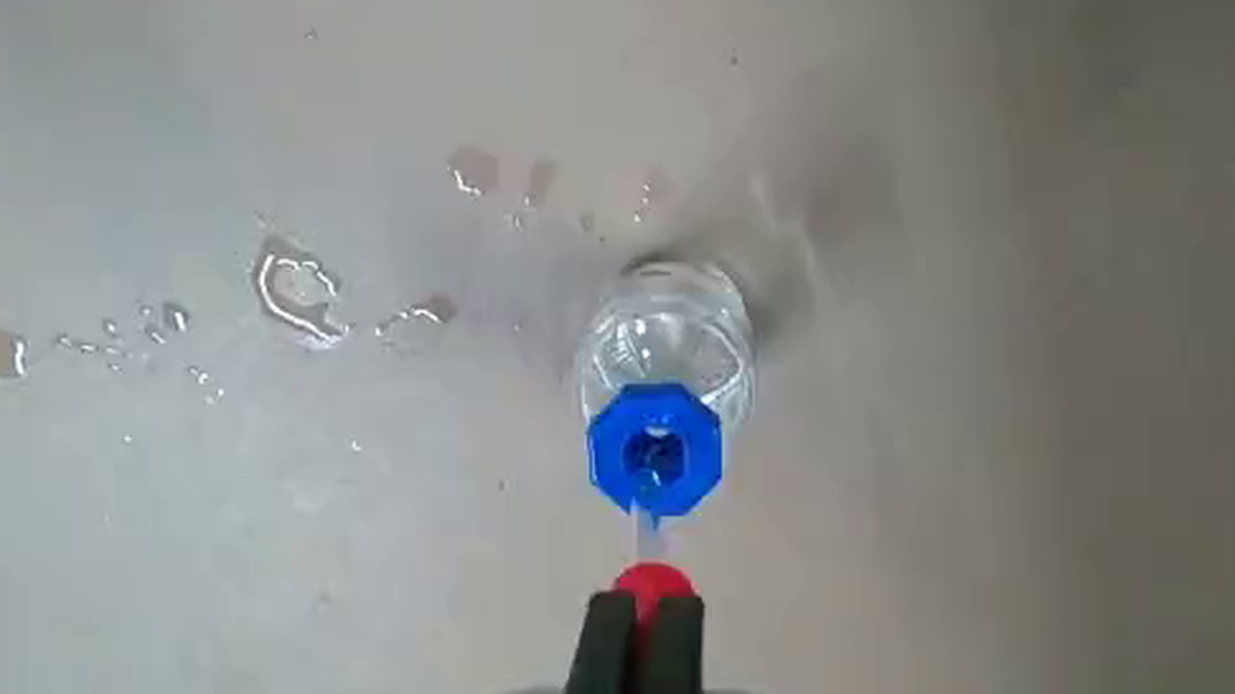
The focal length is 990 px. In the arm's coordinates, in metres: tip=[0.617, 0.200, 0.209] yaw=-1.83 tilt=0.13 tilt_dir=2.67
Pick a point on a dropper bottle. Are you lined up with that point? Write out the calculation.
Dropper bottle: at (672, 349)
Spot straight below the gripper: (683, 415)
Offset right in the image ~ -0.005 m
Offset up in the image ~ 0.007 m
Image right, in the arm's axes = (cos(yaw), sin(yaw)) = (cos(-1.83), sin(-1.83)) = (-0.256, -0.967)
Image up, in the arm's axes = (-sin(yaw), cos(yaw)) = (0.967, -0.256)
Move = offset right * image right + offset up * image up = -0.005 * (-0.256, -0.967) + 0.007 * (0.967, -0.256) = (0.008, 0.003) m
Goal = tip + move = (0.617, 0.200) + (0.008, 0.003) = (0.625, 0.203) m
Length of the move = sqrt(0.008**2 + 0.003**2) = 0.009 m
Lined up (within 0.02 m)? 0.009 < 0.02, so yes
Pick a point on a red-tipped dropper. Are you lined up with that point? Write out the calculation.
Red-tipped dropper: at (656, 583)
Spot straight below the gripper: (683, 415)
Offset right in the image ~ 0.002 m
Offset up in the image ~ 0.012 m, ignoring height (the point only appears below the landing spot because of the viewpoint)
Image right, in the arm's axes = (cos(yaw), sin(yaw)) = (cos(-1.83), sin(-1.83)) = (-0.256, -0.967)
Image up, in the arm's axes = (-sin(yaw), cos(yaw)) = (0.967, -0.256)
Move = offset right * image right + offset up * image up = 0.002 * (-0.256, -0.967) + 0.012 * (0.967, -0.256) = (0.011, -0.005) m
Goal = tip + move = (0.617, 0.200) + (0.011, -0.005) = (0.628, 0.195) m
Length of the move = sqrt(0.011**2 + (-0.005)**2) = 0.012 m
Lined up (within 0.02 m)? 0.012 < 0.02, so yes
